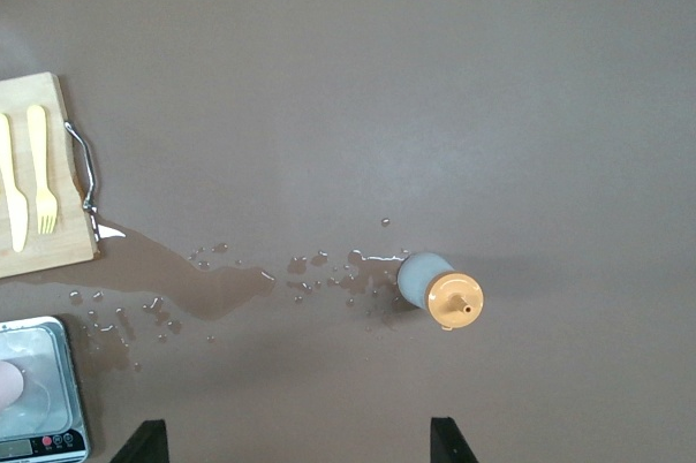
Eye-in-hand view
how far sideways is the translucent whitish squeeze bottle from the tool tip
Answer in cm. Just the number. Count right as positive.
12.2

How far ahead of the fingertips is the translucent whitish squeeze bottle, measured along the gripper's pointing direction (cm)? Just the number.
26.1

